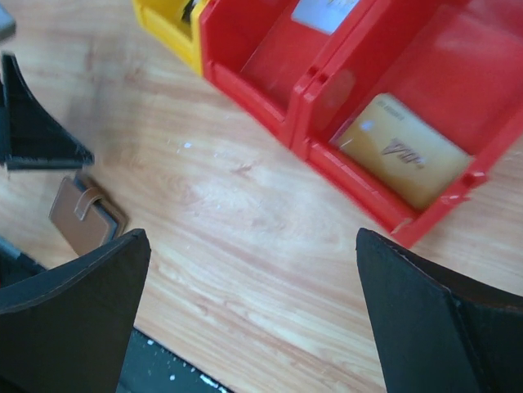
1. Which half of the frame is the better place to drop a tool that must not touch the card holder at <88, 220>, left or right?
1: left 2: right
2
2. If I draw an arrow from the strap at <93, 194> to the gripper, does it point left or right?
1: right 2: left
1
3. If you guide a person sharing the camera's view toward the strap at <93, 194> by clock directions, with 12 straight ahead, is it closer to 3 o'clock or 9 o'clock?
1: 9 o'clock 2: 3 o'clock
1
